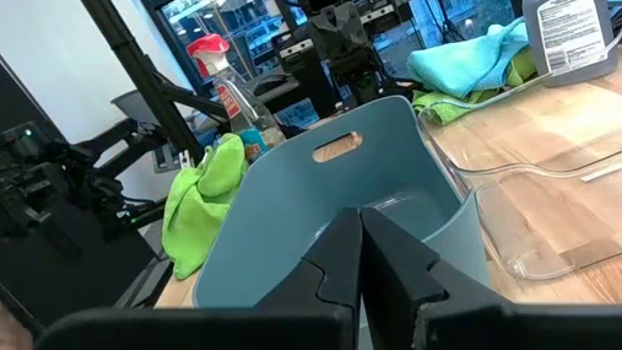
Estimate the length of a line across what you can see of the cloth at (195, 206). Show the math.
Real size ≈ 20.4 cm
Endpoints: (172, 258), (229, 134)
Size in pixels = √((229 − 172)² + (258 − 134)²) = 136 px
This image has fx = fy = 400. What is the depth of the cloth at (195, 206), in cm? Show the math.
Distance from the camera = focal length × real size / size in pixels = 400 × 20.4 / 136 = 60.0 cm
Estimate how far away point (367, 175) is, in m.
0.466
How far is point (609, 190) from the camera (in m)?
0.337
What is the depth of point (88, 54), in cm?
318.9
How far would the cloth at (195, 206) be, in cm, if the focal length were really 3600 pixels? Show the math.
Distance from the camera = focal length × real size / size in pixels = 3600 × 20.4 / 136 = 540.0 cm
